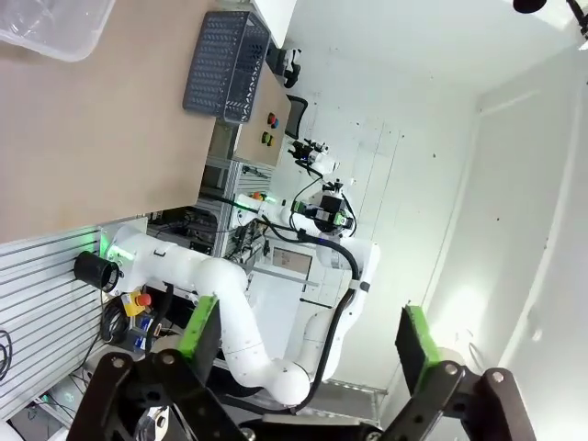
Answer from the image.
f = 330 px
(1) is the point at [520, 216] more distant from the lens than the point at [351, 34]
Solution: Nope.
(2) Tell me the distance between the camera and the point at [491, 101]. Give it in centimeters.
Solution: 298
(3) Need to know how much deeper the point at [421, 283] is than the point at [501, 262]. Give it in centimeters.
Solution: 133
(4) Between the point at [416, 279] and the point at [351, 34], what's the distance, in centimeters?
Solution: 276
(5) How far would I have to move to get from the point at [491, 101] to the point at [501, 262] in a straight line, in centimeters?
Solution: 182
